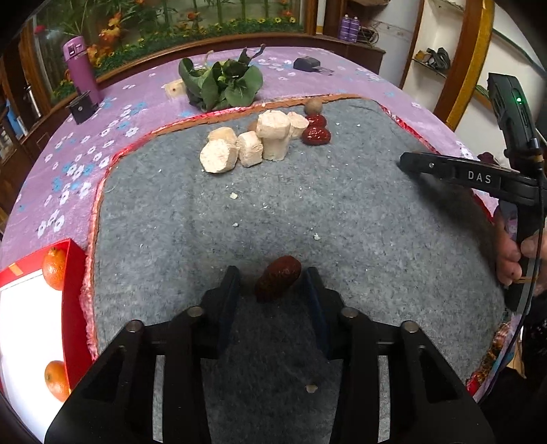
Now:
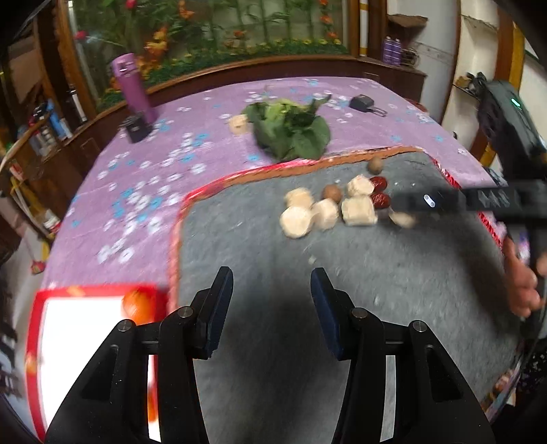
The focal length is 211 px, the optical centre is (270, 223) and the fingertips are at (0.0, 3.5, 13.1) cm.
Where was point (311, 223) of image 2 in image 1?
[232, 158]
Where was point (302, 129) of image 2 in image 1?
[235, 81]
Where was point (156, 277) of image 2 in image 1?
[81, 238]
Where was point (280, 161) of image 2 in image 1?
[210, 111]
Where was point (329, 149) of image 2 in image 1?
[263, 97]
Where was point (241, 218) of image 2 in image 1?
[162, 165]
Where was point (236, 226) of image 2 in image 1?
[156, 174]
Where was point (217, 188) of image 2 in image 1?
[143, 141]
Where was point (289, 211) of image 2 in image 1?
[207, 147]
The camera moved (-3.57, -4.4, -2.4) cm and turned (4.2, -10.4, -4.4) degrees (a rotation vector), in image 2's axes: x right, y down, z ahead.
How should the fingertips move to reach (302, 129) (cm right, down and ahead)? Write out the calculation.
Same point in image 1: (235, 81)
Lens distortion: too large to triangulate
Estimated depth ~ 27.8 cm
Right of the camera ~ 4.5 cm
Down from the camera ~ -13.3 cm
Offset = (right, down, depth) - fingertips = (4.5, -13.3, 27.8) - (0.0, 3.5, 13.1) = (4.5, -16.8, 14.7) cm
Between the fingers? no
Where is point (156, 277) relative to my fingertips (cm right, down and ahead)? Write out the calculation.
Same point in image 1: (81, 238)
Lens distortion: too large to triangulate
Estimated depth ~ 19.7 cm
Right of the camera ~ -12.3 cm
Down from the camera ~ 5.8 cm
Offset = (right, down, depth) - fingertips = (-12.3, 5.8, 19.7) - (0.0, 3.5, 13.1) = (-12.3, 2.3, 6.6) cm
Between the fingers? no
